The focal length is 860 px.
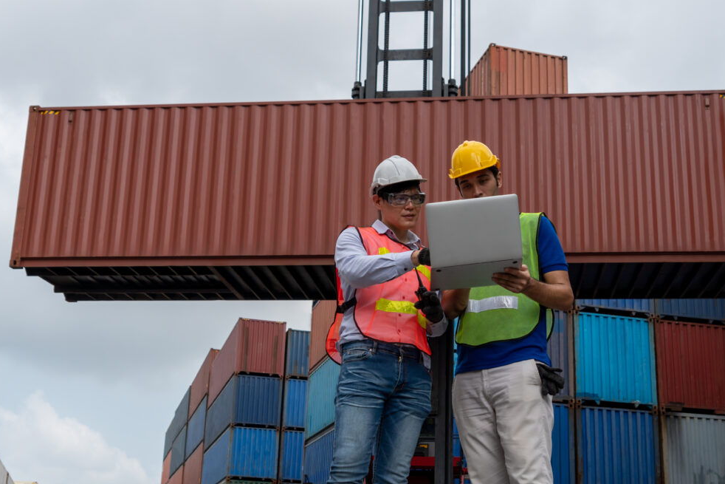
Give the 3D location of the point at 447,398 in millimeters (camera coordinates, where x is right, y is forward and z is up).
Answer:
(610, 6157, -1128)

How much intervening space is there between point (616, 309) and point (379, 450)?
13627 millimetres

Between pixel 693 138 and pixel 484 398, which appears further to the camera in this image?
pixel 693 138

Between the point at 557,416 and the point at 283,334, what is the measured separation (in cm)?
1255

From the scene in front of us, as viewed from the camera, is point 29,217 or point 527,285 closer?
point 527,285

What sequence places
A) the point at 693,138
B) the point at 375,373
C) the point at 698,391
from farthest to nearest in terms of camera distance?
the point at 698,391 > the point at 693,138 > the point at 375,373

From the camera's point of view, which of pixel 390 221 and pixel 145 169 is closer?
pixel 390 221

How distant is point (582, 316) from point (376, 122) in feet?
25.9

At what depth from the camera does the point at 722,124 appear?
9693 mm

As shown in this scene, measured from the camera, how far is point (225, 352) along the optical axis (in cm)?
2914

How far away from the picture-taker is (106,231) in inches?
389

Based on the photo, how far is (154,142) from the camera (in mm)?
10424

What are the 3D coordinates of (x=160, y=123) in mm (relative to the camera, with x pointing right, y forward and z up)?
(-2428, 10493, 1428)

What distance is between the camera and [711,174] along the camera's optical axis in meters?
9.43

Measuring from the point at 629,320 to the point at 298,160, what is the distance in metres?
9.18

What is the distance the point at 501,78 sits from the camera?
64.7 feet

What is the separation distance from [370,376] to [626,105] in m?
7.30

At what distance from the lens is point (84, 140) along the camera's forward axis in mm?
10488

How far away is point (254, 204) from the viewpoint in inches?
388

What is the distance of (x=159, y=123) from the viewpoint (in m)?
10.5

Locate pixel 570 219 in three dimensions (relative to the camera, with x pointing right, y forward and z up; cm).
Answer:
(228, 942, 24)

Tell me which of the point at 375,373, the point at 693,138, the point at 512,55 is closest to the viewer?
the point at 375,373

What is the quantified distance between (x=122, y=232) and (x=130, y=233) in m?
0.10
